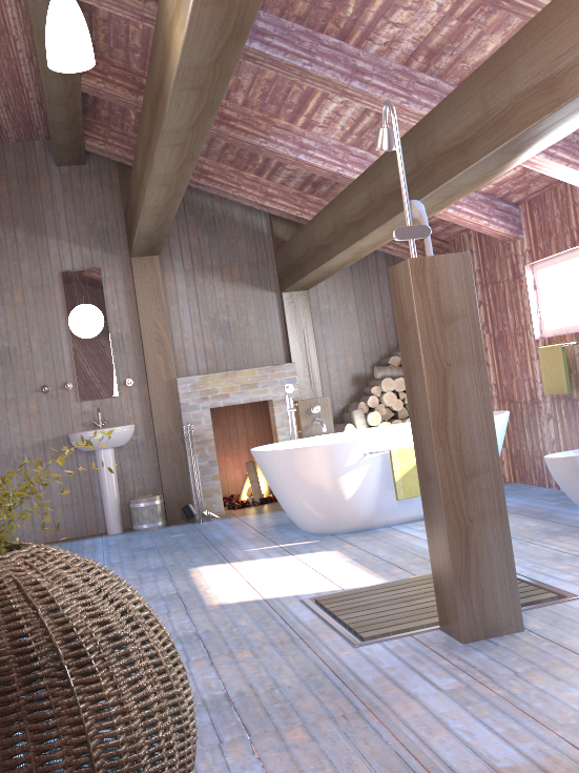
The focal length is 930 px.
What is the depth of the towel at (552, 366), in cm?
680.4
